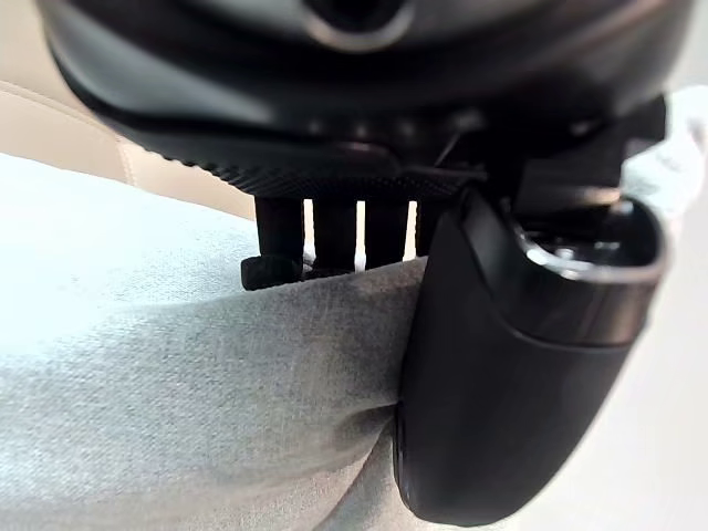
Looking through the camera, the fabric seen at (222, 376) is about 70 millimeters away.
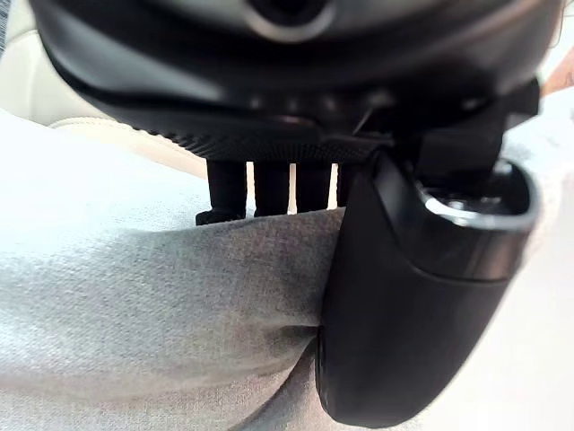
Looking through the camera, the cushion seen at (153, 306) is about 71 millimeters away.
